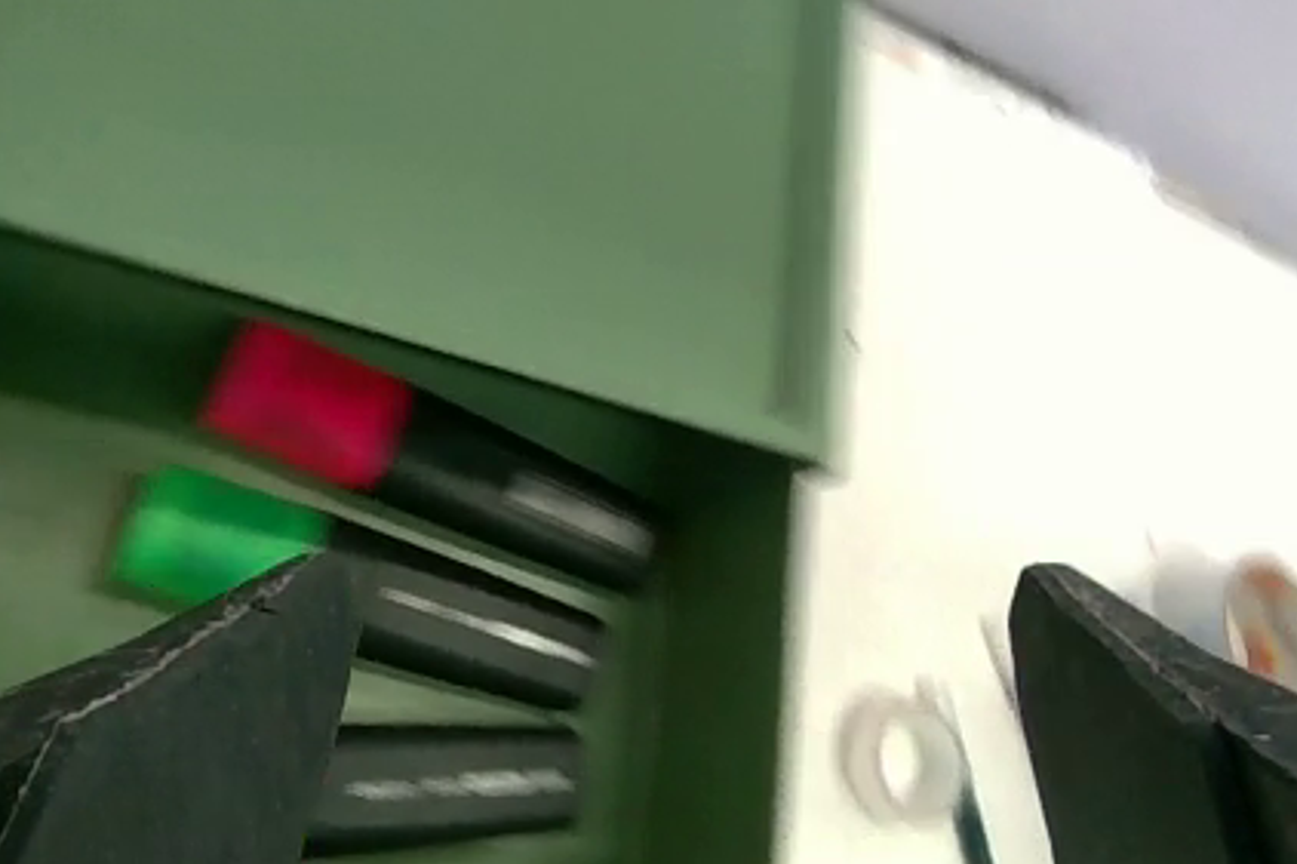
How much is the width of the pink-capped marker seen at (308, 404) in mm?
26 millimetres

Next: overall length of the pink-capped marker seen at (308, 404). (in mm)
106 millimetres

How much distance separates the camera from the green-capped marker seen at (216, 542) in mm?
241 millimetres

